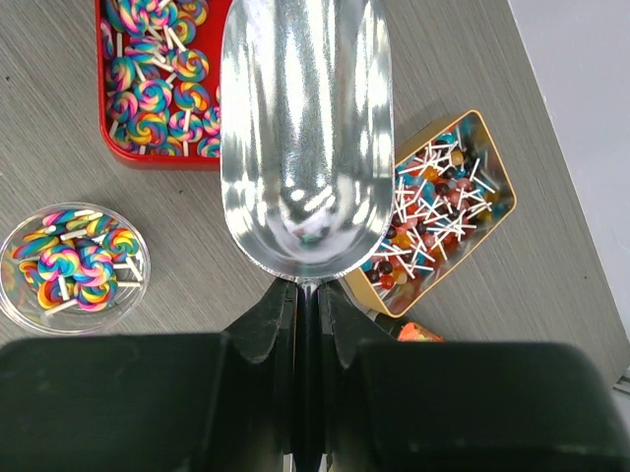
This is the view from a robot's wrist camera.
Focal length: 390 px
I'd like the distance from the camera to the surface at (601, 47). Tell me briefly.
Its depth is about 39.8 cm.
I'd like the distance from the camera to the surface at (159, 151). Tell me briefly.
Its depth is about 28.9 cm.
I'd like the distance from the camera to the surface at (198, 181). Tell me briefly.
Its depth is about 31.3 cm.
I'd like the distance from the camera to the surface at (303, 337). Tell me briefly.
Its depth is about 10.4 cm.
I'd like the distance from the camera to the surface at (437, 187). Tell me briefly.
Its depth is about 39.0 cm.
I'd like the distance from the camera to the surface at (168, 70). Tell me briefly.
Its depth is about 28.7 cm.
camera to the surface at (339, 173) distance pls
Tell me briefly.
About 12.0 cm.
